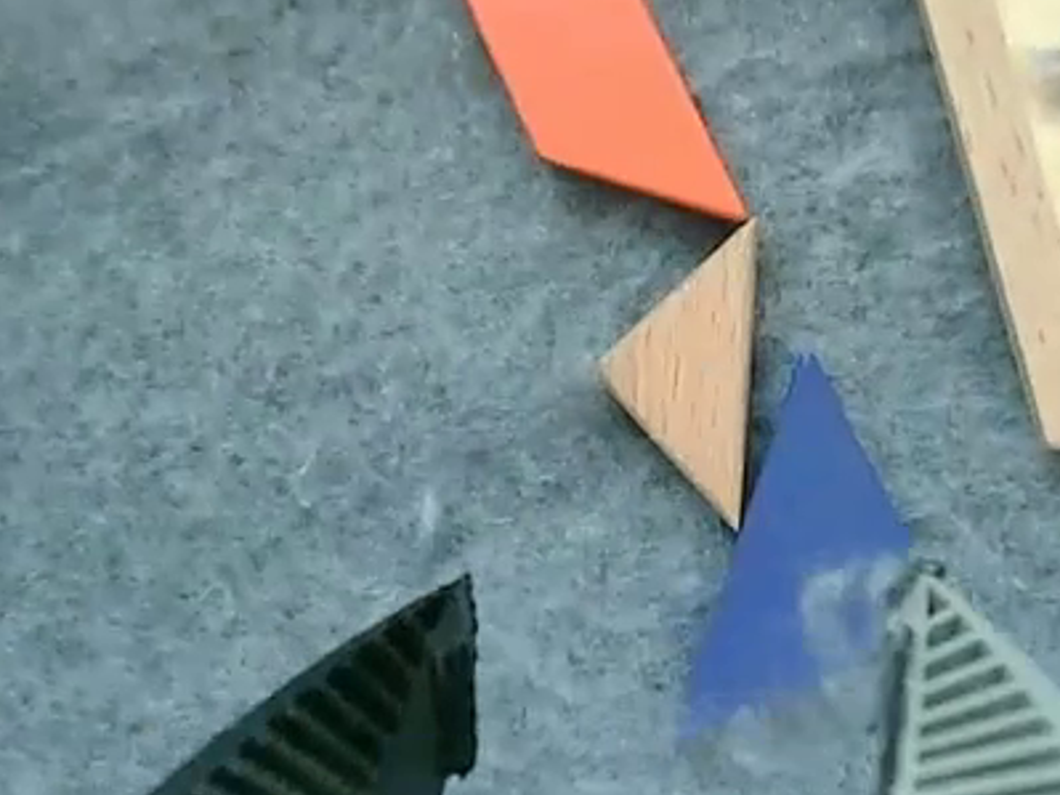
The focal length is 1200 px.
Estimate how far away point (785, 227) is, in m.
0.191
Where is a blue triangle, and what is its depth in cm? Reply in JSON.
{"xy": [824, 535], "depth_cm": 18.3}
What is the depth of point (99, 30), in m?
0.223
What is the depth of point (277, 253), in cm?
21.5
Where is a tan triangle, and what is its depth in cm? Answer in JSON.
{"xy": [676, 368], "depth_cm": 18.7}
